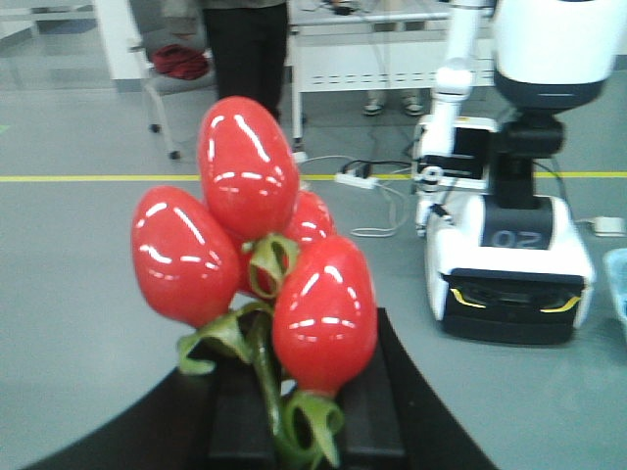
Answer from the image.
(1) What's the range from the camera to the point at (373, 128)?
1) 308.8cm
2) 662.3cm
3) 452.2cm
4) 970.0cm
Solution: 1) 308.8cm
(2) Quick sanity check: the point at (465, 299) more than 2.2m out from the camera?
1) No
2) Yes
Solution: 1) No
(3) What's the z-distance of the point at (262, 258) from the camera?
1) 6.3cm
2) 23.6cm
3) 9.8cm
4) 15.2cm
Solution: 3) 9.8cm
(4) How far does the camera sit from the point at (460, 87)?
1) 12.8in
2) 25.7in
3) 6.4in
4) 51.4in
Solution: 4) 51.4in
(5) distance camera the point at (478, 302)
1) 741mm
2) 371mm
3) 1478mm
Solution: 3) 1478mm
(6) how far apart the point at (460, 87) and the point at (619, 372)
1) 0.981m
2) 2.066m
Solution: 1) 0.981m
